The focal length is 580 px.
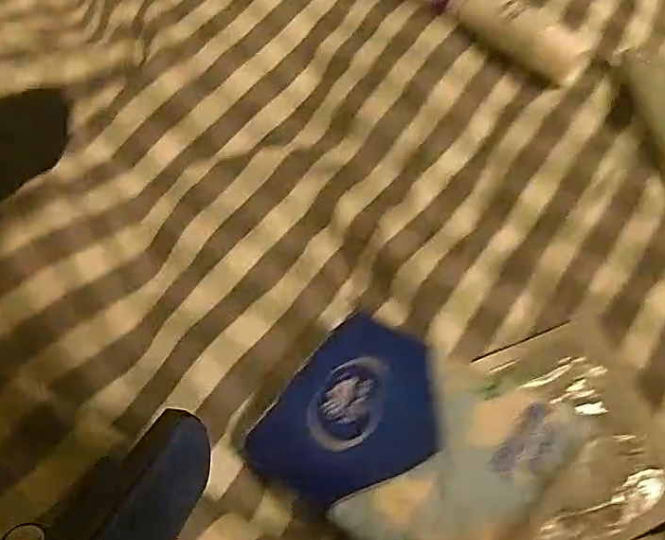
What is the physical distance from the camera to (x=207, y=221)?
0.196 metres

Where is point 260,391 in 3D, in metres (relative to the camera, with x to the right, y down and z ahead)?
(-0.021, 0.034, 0.162)

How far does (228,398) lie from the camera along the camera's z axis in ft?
0.522

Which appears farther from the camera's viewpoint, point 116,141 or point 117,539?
point 116,141

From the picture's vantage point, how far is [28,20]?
0.213m

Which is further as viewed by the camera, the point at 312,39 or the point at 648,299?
the point at 312,39

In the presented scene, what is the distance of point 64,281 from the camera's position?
0.524ft

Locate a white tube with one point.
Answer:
(483, 12)

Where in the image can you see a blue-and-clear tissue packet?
[436,448]

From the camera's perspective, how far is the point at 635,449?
131mm

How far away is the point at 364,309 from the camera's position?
18.5 cm

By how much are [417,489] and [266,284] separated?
0.283 ft

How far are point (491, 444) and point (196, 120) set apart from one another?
0.507 feet

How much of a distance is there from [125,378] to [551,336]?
126mm

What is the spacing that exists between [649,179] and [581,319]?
0.058m

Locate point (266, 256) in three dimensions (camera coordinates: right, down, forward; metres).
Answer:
(-0.022, -0.004, 0.191)

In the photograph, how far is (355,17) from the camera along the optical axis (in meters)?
0.231

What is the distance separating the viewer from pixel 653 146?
18.2 cm

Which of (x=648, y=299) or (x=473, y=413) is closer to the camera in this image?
(x=473, y=413)
